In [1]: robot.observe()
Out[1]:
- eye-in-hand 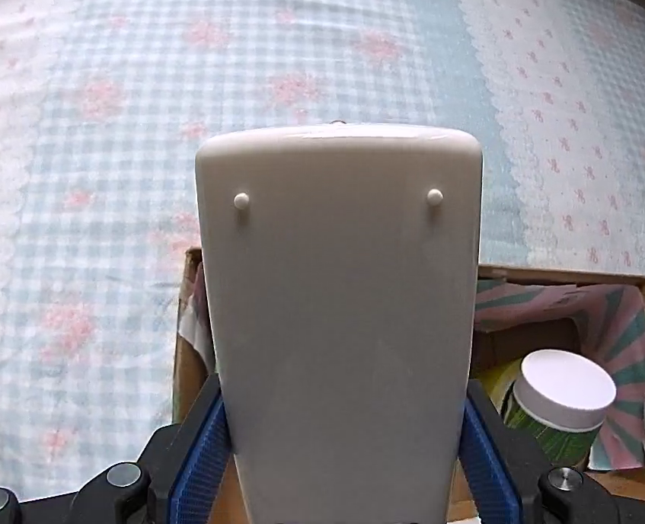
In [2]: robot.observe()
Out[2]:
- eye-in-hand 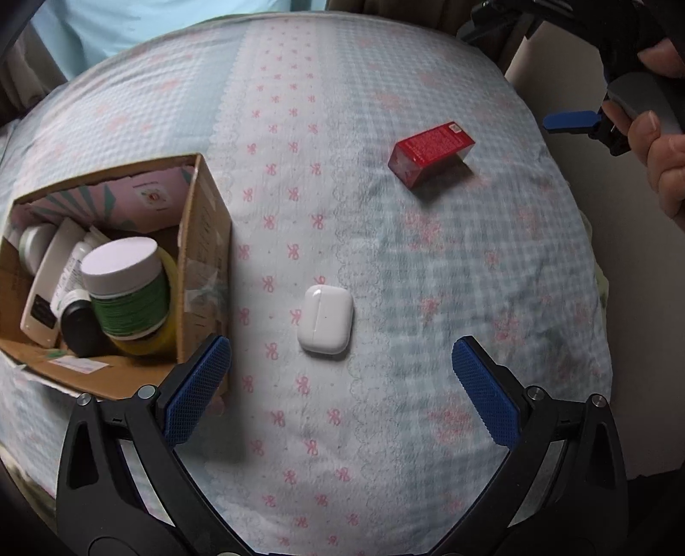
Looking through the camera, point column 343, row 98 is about 301 mm away.
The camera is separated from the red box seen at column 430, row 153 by 254 mm.
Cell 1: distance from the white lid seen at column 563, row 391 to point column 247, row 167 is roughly 262 mm
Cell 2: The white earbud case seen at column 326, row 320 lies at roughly 212 mm from the camera.
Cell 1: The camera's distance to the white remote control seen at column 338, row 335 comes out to 99 mm.
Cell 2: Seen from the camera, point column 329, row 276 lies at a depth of 238 mm.
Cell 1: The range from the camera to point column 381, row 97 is 420 mm.
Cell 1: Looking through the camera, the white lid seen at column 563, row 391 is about 265 mm away.
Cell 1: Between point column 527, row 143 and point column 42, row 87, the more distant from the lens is point column 527, row 143.
